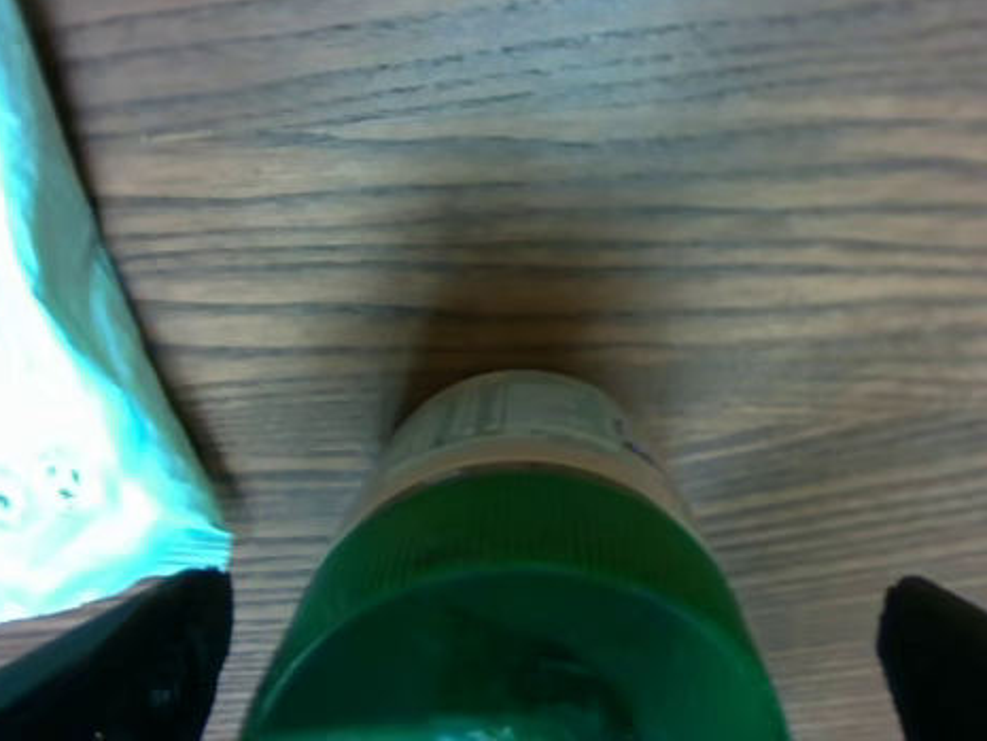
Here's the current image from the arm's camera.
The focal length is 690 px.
is the gripper right of the wipes pack
(Y/N)
=> Y
Range to the green-lidded jar? Answer in a sentence.
=> The range from the camera to the green-lidded jar is 6.9 cm.
What forward advance puts the fingertips level with the wipes pack? Answer in a sentence.
=> Looking down the gripper's axis, the fingertips are behind the wipes pack by 3.9 cm.
how far left or right do the fingers have to go to be in line with the green-lidded jar
Answer in a sentence.
=> Relative to the jaws, the side-to-side position of the green-lidded jar is 0.4 cm to the left.
